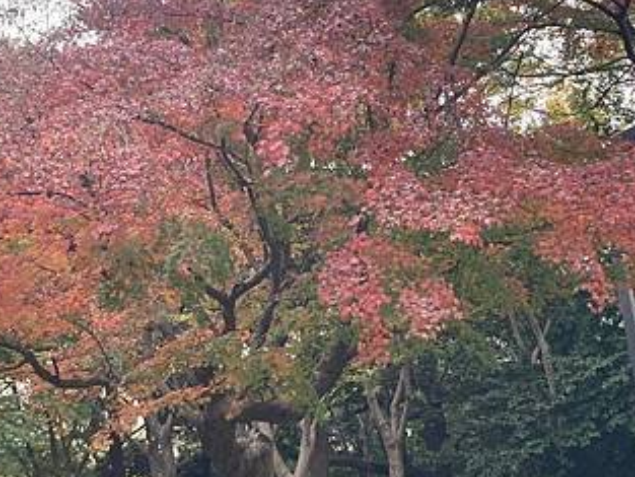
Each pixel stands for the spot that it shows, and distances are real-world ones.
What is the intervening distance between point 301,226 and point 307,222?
2.2 inches

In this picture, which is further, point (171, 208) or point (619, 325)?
point (619, 325)

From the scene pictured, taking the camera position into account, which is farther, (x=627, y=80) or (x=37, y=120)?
(x=627, y=80)

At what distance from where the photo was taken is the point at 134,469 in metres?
20.8

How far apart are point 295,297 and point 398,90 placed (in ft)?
5.97

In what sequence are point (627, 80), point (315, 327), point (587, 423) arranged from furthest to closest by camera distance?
point (587, 423) → point (627, 80) → point (315, 327)

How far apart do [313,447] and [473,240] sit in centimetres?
1057

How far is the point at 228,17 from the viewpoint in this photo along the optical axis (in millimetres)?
7065

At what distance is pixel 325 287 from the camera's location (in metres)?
5.63

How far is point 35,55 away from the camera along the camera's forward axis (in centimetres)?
819

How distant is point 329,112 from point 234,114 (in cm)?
70

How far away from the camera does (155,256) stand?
6.22m

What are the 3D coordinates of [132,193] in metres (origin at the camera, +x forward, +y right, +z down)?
(5.71, -1.11, -0.27)

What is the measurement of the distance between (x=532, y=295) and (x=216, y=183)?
8.96 ft

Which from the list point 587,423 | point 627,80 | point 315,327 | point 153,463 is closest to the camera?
point 315,327

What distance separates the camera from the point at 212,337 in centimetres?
743

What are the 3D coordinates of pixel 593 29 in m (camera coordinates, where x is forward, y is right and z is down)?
(7.56, 2.17, -1.64)

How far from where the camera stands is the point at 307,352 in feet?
23.7

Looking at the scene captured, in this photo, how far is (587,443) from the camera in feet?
46.8

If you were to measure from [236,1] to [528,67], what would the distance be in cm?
263

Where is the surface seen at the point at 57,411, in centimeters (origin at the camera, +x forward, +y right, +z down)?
(1036, -284, 188)

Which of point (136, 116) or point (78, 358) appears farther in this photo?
point (78, 358)

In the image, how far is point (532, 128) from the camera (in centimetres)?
757
